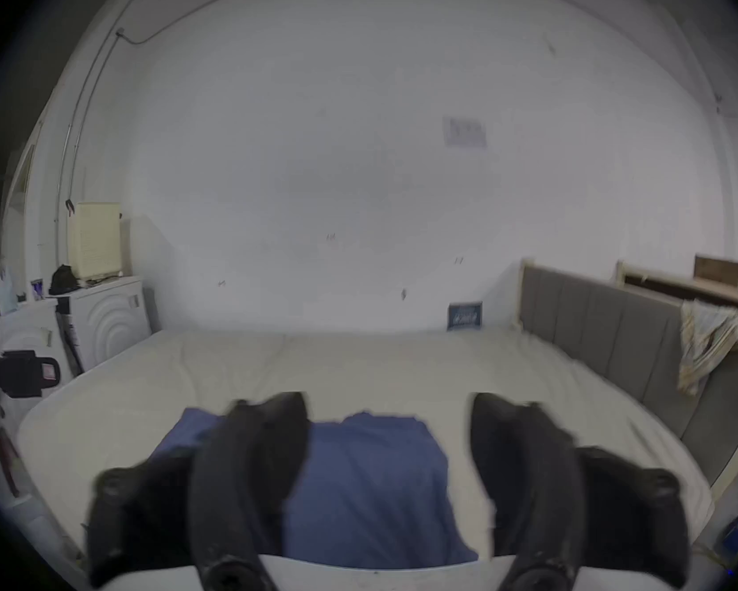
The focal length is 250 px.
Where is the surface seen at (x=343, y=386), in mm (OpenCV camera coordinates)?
(-80, 278, 735)

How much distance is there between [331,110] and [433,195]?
679mm

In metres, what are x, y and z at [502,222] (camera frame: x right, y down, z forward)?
(0.659, -0.361, 1.101)

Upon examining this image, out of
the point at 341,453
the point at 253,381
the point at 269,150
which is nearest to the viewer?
the point at 341,453

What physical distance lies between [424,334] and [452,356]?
10.37 inches

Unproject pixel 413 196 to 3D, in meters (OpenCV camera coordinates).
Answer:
(0.203, -0.463, 1.107)

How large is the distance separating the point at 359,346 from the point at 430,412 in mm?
502

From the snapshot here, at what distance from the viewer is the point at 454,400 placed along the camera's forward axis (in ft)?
2.025

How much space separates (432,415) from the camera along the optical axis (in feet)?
1.878

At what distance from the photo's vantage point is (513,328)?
3.487 ft

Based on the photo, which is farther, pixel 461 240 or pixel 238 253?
pixel 238 253

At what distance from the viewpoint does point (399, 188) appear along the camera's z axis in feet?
3.617

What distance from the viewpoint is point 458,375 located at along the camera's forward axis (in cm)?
74.1

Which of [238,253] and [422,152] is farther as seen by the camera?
[238,253]

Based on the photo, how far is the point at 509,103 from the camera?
3.107 ft

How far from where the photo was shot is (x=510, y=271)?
114.7 cm

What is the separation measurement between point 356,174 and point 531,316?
3.403ft

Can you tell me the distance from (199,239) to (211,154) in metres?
0.490

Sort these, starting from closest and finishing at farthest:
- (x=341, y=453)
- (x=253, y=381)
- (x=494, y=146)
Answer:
(x=341, y=453) < (x=253, y=381) < (x=494, y=146)

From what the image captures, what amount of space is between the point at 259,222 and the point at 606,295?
4.778 feet

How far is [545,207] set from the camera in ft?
3.484

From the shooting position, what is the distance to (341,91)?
3.288ft
